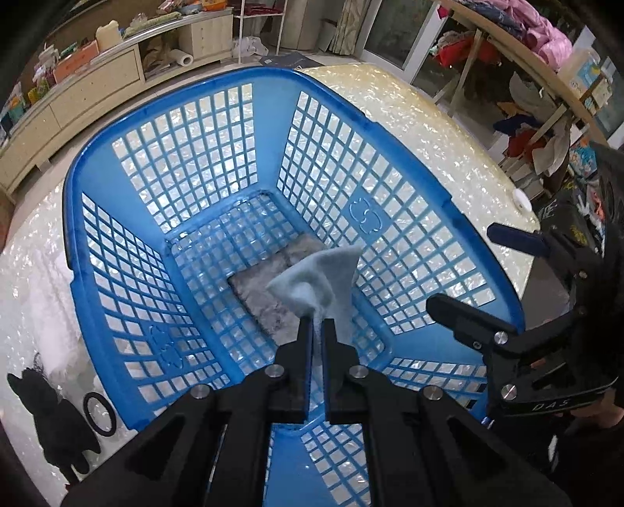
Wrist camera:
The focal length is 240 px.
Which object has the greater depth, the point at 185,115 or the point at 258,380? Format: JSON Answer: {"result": "point at 185,115"}
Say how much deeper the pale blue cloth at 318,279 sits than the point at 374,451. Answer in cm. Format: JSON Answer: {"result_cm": 8.0}
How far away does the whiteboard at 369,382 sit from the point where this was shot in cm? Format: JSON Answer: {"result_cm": null}
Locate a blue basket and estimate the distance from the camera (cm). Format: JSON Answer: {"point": [362, 124], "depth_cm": 12.9}
